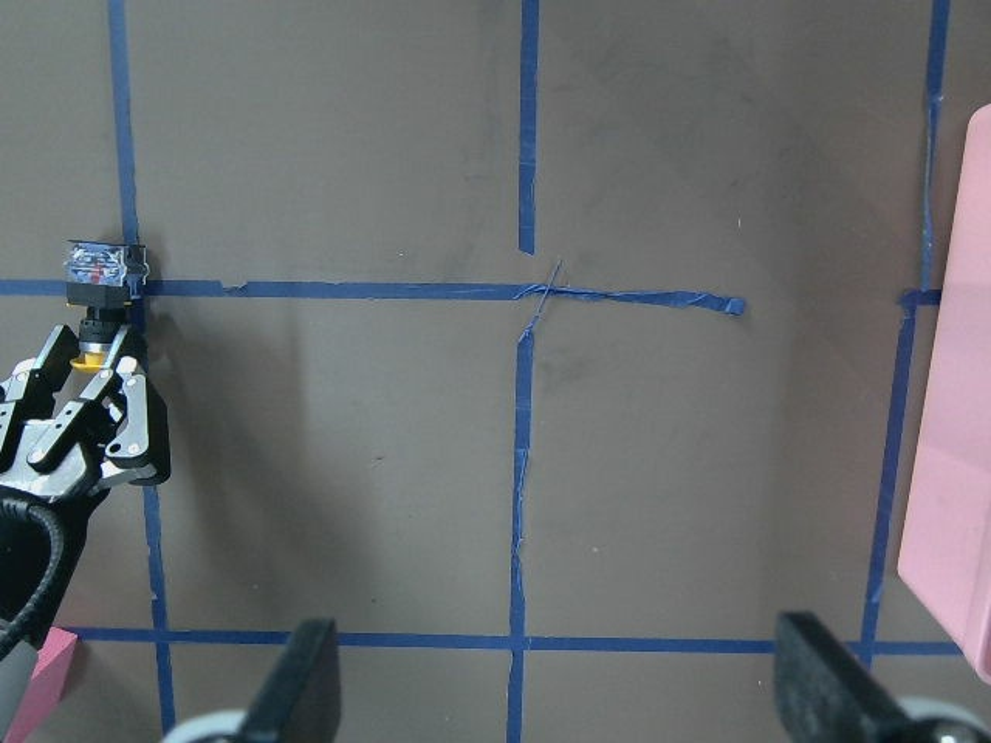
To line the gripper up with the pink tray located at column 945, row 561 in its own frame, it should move 0.243 meters right and 0.076 meters down.
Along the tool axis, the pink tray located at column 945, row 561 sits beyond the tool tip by 0.248 meters.
